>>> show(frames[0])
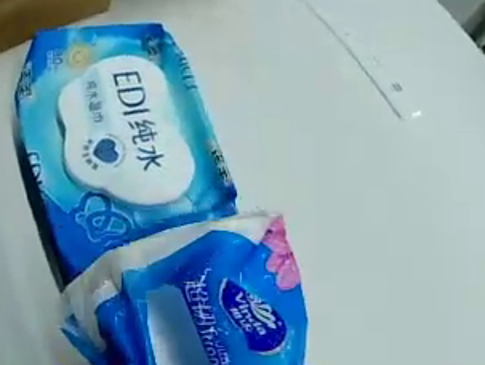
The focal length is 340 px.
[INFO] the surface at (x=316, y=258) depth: 232 millimetres.
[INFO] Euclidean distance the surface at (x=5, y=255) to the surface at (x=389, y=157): 329 millimetres.
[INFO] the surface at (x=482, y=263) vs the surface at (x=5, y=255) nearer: The surface at (x=5, y=255).
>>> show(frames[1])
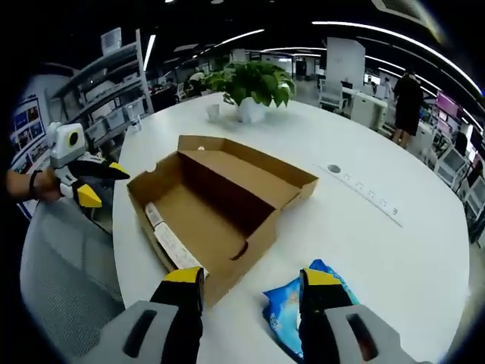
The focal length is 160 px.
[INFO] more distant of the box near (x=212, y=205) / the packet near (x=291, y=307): The box.
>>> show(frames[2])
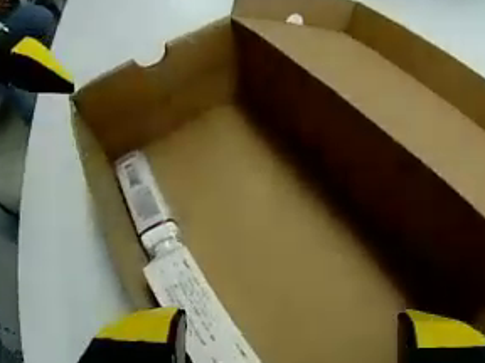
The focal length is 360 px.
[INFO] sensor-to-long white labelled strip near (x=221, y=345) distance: 154 millimetres.
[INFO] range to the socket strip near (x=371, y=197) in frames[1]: 327 millimetres.
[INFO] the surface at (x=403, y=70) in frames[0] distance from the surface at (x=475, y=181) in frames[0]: 174 millimetres.
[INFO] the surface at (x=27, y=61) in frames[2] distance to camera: 172 millimetres.
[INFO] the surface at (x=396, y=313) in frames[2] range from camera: 201 millimetres.
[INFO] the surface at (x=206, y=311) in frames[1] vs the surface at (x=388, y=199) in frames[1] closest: The surface at (x=206, y=311) in frames[1].
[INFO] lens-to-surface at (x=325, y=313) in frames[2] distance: 211 millimetres.
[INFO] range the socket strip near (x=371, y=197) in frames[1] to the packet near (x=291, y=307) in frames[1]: 335 millimetres.
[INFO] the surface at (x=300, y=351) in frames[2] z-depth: 200 millimetres.
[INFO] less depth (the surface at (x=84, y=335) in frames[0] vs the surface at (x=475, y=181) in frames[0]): The surface at (x=84, y=335) in frames[0].
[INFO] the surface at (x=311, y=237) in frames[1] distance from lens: 273 millimetres.
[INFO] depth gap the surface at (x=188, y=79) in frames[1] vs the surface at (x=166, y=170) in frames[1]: 4040 millimetres.
